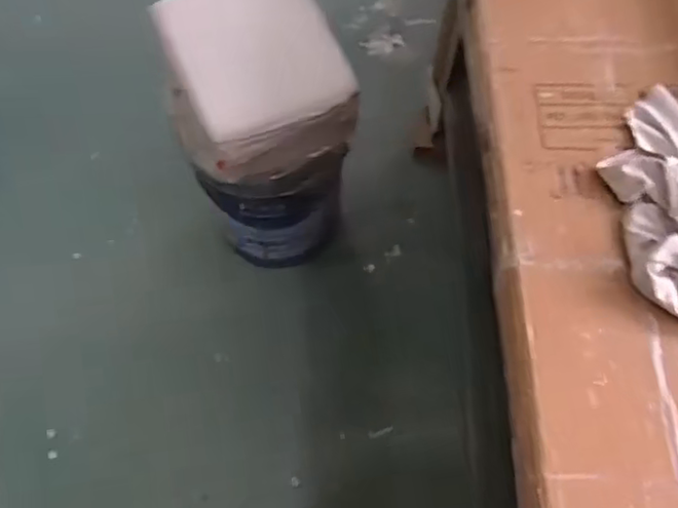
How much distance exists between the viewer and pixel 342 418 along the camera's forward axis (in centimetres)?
123.3

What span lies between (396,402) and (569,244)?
69.7cm

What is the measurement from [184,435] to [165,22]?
2.408 feet

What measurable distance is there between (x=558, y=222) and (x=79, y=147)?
1.50 meters

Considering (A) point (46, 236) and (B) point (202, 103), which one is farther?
(A) point (46, 236)

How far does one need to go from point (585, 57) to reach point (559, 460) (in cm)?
39.6

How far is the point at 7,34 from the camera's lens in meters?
1.64

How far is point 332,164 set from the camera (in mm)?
1154

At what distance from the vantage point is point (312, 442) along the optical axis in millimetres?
1219

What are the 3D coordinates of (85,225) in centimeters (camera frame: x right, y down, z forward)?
(-68.0, -7.7, 175.8)

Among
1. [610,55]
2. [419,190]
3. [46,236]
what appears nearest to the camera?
[610,55]

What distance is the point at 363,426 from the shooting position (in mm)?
1227

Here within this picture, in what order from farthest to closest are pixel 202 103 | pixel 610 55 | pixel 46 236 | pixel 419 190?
1. pixel 46 236
2. pixel 419 190
3. pixel 202 103
4. pixel 610 55

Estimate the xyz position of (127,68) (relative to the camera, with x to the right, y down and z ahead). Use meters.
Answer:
(-0.616, -0.540, 1.916)

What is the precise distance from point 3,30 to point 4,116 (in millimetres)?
223

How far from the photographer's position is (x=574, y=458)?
534 mm

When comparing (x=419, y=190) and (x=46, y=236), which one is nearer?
(x=419, y=190)

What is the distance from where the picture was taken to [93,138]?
1.82m

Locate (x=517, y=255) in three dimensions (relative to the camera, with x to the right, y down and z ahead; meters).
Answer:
(0.158, 0.001, 0.594)

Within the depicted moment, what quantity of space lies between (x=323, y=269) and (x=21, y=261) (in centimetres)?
80.7

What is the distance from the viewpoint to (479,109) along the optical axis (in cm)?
66.1

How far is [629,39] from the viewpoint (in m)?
0.69
